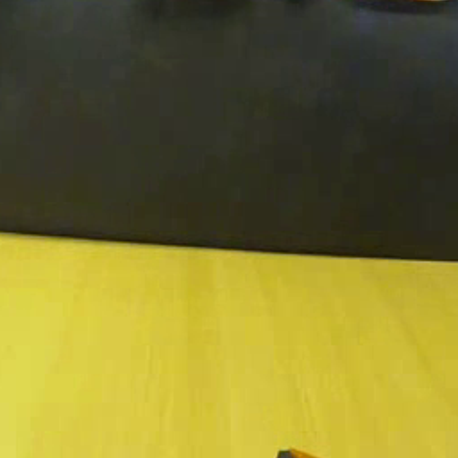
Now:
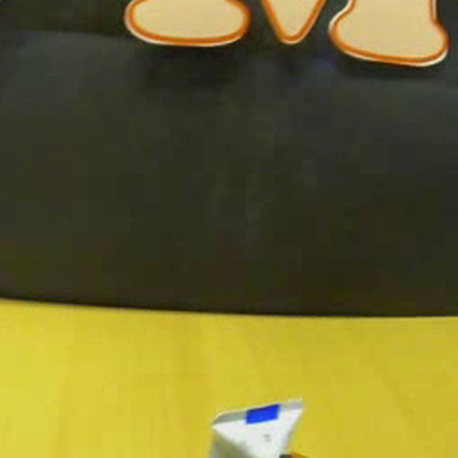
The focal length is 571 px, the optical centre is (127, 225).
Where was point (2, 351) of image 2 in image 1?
[11, 284]
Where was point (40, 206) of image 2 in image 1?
[51, 141]
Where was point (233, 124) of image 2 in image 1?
[241, 57]
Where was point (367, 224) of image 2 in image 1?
[384, 163]
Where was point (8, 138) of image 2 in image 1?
[17, 74]
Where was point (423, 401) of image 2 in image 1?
[438, 344]
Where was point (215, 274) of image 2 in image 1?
[229, 212]
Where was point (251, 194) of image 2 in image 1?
[262, 128]
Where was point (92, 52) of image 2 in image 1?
out of view
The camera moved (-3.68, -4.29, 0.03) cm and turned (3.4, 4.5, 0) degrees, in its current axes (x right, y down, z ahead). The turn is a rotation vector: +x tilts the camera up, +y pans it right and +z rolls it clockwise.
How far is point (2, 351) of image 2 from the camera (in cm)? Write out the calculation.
Same point in image 1: (11, 284)
Lens distortion: too large to triangulate
Depth by eye: about 55.5 cm
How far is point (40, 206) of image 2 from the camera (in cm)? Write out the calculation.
Same point in image 1: (51, 141)
Lens distortion: too large to triangulate
Depth by eye: about 59.6 cm
